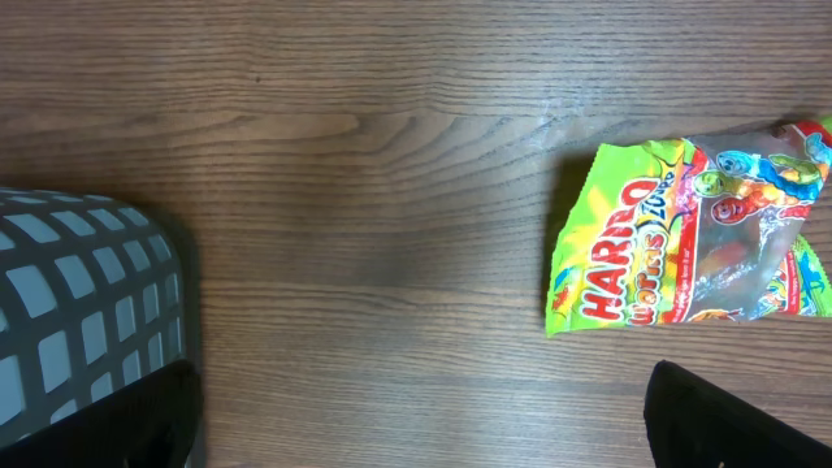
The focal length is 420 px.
1. the depth at the packet at (677, 238)? Measure in mm.
265 millimeters
2. lateral delta fingertips to the packet at (677, 238)
Measure in mm.
Right by 165 millimeters
